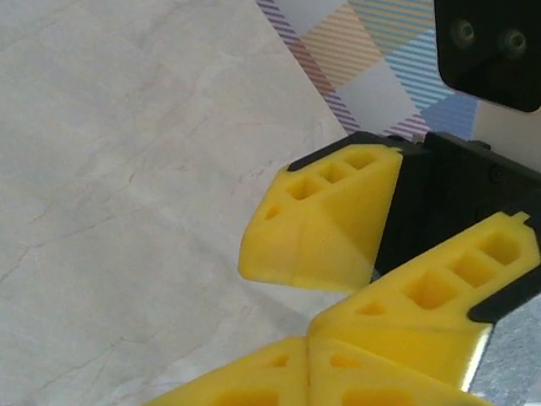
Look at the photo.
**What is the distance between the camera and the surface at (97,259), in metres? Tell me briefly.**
Roughly 0.339 meters from the viewpoint.

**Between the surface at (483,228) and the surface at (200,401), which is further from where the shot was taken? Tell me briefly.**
Probably the surface at (483,228).

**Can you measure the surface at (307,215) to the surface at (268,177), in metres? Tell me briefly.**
Estimated: 0.346 meters.

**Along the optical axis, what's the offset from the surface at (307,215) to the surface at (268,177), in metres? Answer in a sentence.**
The gap is 0.345 meters.

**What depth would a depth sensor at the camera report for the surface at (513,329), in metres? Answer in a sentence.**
I'd estimate 0.097 meters.

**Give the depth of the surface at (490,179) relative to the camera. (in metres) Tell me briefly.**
Depth: 0.145 meters.

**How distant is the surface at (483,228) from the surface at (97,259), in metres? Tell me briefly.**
Straight line: 0.287 meters.

